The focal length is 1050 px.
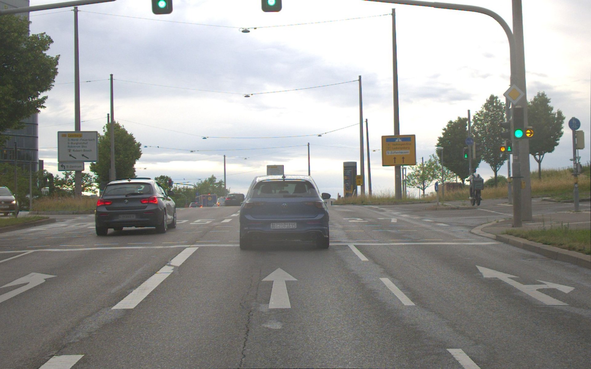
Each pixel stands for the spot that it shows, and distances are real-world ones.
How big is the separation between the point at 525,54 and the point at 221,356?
966 inches

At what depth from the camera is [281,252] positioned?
19966 millimetres

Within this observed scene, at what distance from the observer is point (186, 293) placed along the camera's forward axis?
13429mm

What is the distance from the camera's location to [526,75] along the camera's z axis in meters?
31.5

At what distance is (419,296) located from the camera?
42.2 feet

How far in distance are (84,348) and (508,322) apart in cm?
428

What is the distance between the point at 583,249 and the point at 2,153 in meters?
21.8

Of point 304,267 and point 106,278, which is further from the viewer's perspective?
point 304,267

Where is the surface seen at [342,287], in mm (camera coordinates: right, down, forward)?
(651, 1412, 14020)

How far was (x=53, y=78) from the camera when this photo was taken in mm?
35106

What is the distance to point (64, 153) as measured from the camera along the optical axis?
6159 centimetres

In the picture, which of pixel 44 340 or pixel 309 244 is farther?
pixel 309 244

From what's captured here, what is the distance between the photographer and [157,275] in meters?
15.9

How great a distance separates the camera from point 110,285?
14.5m

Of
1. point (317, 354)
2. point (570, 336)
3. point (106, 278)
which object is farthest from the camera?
point (106, 278)

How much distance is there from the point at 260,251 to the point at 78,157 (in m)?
43.2

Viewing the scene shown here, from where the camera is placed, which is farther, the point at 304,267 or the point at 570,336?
the point at 304,267

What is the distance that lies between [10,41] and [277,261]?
19.6 meters

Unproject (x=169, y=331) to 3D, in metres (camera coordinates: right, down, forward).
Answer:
(-1.19, 1.44, 10.11)

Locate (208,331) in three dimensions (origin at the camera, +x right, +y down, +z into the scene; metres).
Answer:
(-0.81, 1.43, 10.03)

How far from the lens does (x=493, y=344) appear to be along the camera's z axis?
30.6ft

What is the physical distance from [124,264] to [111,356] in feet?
30.3

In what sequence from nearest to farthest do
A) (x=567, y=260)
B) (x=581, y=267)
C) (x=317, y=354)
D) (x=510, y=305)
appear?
(x=317, y=354) < (x=510, y=305) < (x=581, y=267) < (x=567, y=260)
